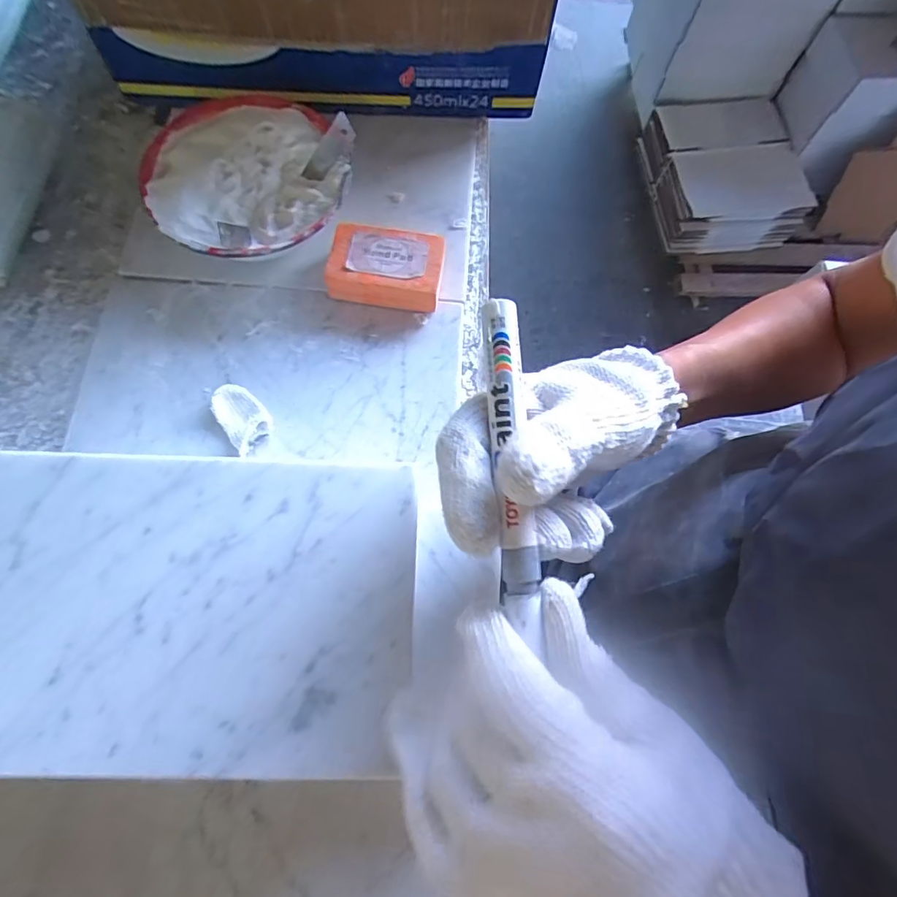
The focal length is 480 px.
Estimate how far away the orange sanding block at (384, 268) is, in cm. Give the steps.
Edges: (327, 260), (441, 277)
True size ≈ 10.0 cm
Apparent size = sqrt((441 - 327)^2 + (277 - 260)^2) = 115 px
Depth = focal length * true size / apparent size = 480 * 10.0 / 115 = 41.7 cm
